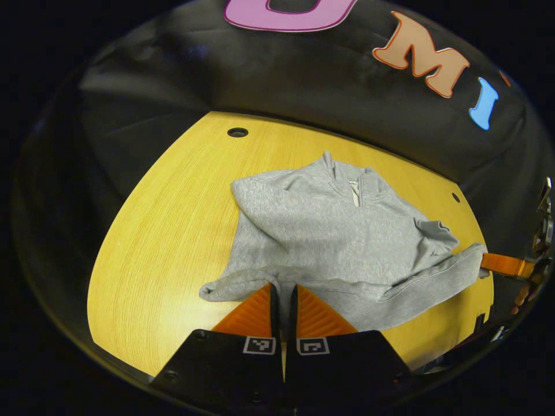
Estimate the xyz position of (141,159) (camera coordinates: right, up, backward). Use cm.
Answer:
(-43.0, 17.5, -45.1)

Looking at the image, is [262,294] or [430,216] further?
[430,216]

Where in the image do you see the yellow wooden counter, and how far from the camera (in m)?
(159, 231), 0.244 m

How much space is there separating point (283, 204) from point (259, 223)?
5.0cm

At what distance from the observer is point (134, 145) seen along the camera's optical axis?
0.399 meters

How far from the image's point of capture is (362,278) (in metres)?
0.214

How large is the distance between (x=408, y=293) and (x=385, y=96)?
49.5cm

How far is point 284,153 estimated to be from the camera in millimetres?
410

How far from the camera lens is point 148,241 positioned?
0.755 feet

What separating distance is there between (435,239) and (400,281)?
13.8 cm

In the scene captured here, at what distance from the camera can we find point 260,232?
24.9cm

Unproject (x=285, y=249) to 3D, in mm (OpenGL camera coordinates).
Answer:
(11, -62, -234)

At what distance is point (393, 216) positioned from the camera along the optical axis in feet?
1.001

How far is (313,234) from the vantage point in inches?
9.82

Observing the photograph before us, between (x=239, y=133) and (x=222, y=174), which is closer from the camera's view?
(x=222, y=174)

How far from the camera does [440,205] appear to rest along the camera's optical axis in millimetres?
426

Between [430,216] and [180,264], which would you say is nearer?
[180,264]

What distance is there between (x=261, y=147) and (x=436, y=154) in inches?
22.86
